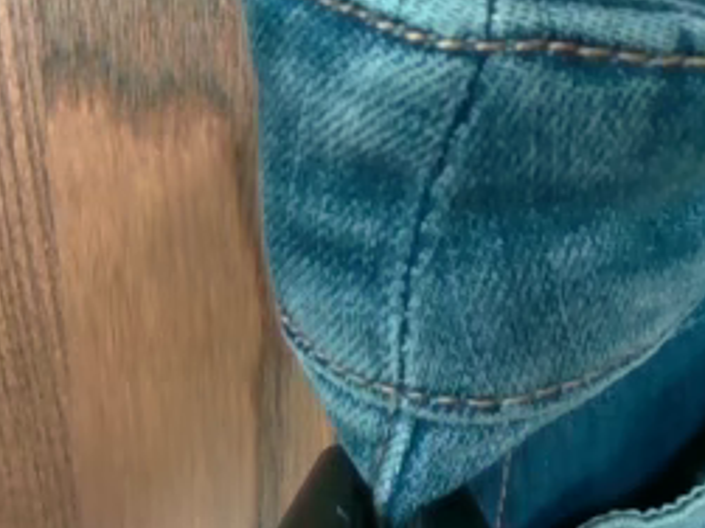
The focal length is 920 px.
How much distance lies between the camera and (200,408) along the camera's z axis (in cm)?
19.5

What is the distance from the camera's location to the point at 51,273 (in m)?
0.188

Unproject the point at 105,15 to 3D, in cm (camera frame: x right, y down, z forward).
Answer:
(-4.7, -4.7, 17.0)

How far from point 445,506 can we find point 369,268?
2.2 centimetres

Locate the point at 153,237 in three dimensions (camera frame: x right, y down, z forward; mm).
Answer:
(-39, -6, 184)

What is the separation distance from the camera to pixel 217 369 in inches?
7.57

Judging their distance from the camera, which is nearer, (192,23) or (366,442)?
(366,442)

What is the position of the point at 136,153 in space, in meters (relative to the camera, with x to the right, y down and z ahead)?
(-0.042, -0.022, 0.178)

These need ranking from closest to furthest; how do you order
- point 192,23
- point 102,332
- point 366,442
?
point 366,442 → point 192,23 → point 102,332

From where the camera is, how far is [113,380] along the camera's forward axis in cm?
19.5

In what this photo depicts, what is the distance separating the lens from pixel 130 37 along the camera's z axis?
171mm

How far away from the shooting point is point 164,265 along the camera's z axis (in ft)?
0.609

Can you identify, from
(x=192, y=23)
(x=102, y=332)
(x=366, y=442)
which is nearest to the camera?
(x=366, y=442)

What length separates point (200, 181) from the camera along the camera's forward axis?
17.9cm

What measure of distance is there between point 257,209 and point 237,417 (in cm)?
4.5

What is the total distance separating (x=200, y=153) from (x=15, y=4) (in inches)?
1.75

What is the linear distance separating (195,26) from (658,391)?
116mm

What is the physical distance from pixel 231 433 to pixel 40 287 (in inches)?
1.94

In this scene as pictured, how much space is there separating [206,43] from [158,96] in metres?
0.014

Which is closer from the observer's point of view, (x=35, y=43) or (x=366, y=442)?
(x=366, y=442)

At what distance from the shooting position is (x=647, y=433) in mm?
188

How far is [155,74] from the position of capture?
173 mm
